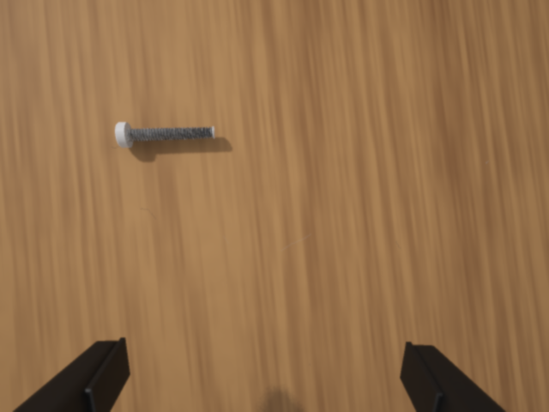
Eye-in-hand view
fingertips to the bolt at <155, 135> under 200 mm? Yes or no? yes
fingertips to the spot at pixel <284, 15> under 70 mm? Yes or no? no
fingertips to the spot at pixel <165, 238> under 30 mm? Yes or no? no
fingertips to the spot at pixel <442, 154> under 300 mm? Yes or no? yes
